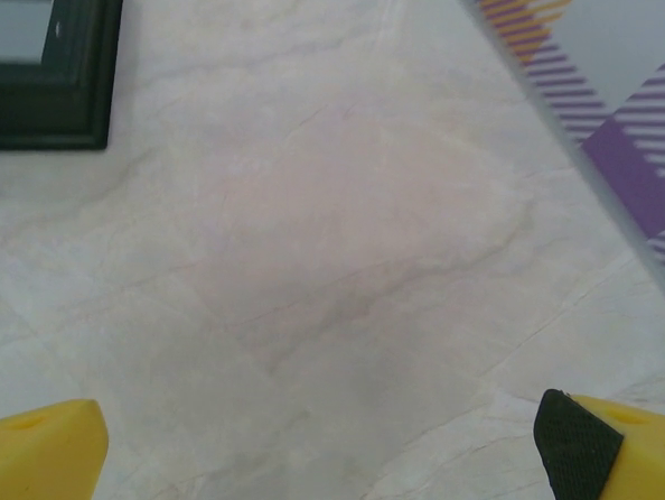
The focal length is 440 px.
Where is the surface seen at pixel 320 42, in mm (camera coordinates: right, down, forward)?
(-8, -134, 284)

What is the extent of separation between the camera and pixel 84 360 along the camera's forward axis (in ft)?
0.560

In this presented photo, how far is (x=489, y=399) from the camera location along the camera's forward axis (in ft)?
0.630

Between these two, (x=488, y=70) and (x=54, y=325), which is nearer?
(x=54, y=325)

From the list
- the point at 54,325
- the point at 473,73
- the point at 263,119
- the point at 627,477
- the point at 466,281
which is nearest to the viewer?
the point at 627,477

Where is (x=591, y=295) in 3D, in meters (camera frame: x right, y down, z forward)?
(0.132, 0.023, 0.227)

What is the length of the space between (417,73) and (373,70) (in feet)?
0.096

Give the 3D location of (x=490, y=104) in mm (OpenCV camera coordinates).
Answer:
(101, -92, 283)

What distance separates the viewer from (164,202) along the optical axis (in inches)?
8.27

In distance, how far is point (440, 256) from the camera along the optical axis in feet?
0.731

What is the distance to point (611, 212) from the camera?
0.326 meters

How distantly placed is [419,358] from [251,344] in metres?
0.074

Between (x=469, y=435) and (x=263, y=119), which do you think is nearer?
(x=469, y=435)

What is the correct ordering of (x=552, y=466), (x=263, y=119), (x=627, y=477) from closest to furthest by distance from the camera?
(x=627, y=477), (x=552, y=466), (x=263, y=119)

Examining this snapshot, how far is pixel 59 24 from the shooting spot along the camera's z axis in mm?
199

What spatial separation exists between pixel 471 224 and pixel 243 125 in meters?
0.135

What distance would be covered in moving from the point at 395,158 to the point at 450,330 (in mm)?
100

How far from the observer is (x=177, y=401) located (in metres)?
0.170

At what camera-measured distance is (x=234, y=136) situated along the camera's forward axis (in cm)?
23.6

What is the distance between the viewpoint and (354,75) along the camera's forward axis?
0.901 feet

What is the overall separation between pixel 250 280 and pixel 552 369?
14.5 cm

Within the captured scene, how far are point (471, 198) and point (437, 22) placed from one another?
15.1 cm
